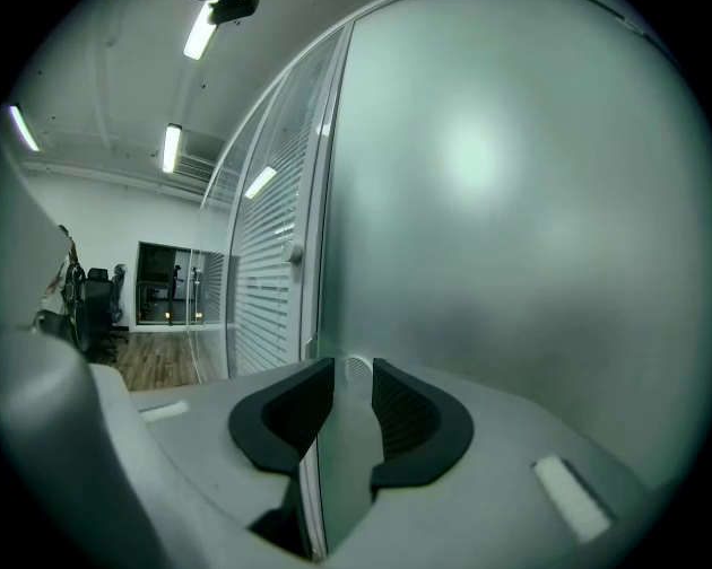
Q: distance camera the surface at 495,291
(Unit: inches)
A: about 4.3 inches
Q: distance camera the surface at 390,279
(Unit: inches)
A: about 6.5 inches
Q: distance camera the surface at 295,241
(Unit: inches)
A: about 9.5 inches
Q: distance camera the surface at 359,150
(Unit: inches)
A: about 7.7 inches
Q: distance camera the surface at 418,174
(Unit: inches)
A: about 5.8 inches
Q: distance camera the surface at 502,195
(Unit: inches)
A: about 4.1 inches
